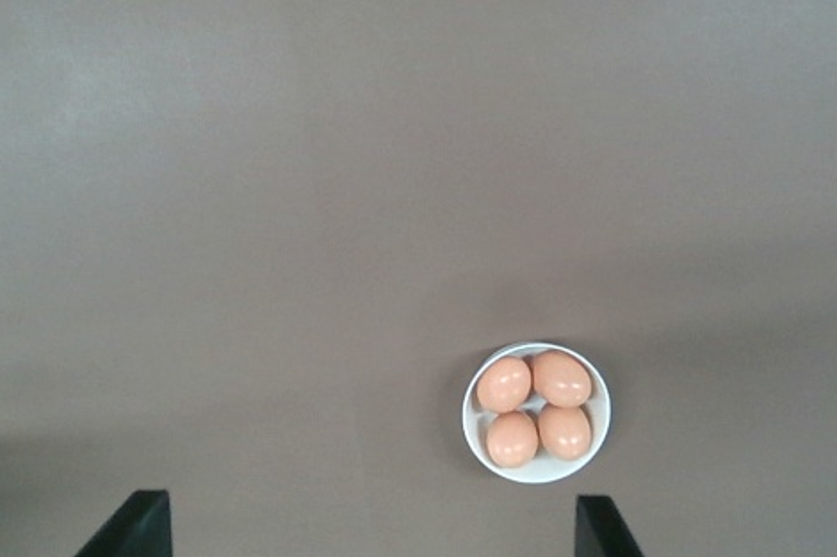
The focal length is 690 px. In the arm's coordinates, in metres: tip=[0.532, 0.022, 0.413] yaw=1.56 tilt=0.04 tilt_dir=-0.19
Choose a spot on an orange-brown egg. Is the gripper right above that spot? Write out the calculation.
Orange-brown egg: at (513, 438)
Where the gripper would land: (409, 256)
Gap right in the picture ~ 0.082 m
Gap up in the picture ~ -0.141 m
Picture right, in the arm's axes = (cos(yaw), sin(yaw)) = (cos(1.56), sin(1.56)) = (0.011, 1.000)
Picture up, in the arm's axes = (-sin(yaw), cos(yaw)) = (-1.000, 0.011)
Move = gap right * picture right + gap up * picture up = 0.082 * (0.011, 1.000) + (-0.141) * (-1.000, 0.011) = (0.142, 0.080) m
Goal = tip + move = (0.532, 0.022) + (0.142, 0.080) = (0.674, 0.102) m
Distance to move = sqrt(0.142**2 + 0.080**2) = 0.163 m
Lined up (within 0.02 m)? 0.163 >= 0.02, so no
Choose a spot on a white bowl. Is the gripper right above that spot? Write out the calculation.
White bowl: at (545, 468)
Where the gripper would land: (409, 256)
Gap right in the picture ~ 0.109 m
Gap up in the picture ~ -0.172 m
Picture right, in the arm's axes = (cos(yaw), sin(yaw)) = (cos(1.56), sin(1.56)) = (0.011, 1.000)
Picture up, in the arm's axes = (-sin(yaw), cos(yaw)) = (-1.000, 0.011)
Move = gap right * picture right + gap up * picture up = 0.109 * (0.011, 1.000) + (-0.172) * (-1.000, 0.011) = (0.173, 0.107) m
Goal = tip + move = (0.532, 0.022) + (0.173, 0.107) = (0.705, 0.129) m
Distance to move = sqrt(0.173**2 + 0.107**2) = 0.203 m
Lined up (within 0.02 m)? 0.203 >= 0.02, so no
